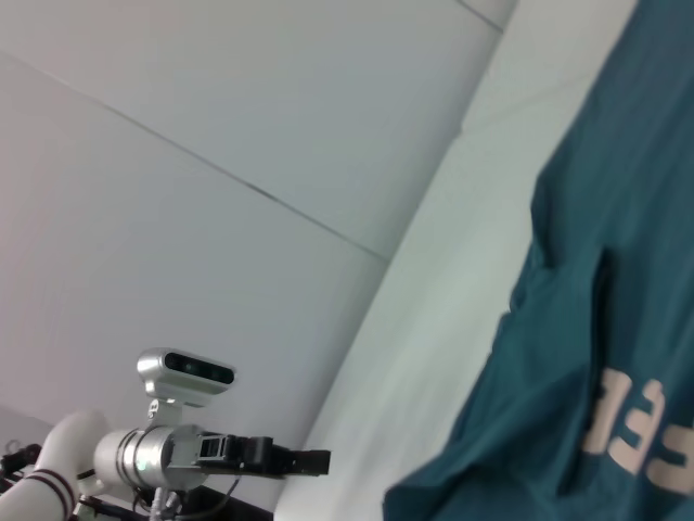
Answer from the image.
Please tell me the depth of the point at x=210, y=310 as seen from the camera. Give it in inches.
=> 36.7
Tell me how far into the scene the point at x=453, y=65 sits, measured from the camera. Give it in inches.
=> 39.4
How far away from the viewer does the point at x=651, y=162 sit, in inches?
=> 19.3
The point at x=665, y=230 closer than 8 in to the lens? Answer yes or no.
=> no
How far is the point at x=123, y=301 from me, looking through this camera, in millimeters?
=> 902
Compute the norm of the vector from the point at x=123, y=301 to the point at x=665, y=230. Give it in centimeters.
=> 70.0
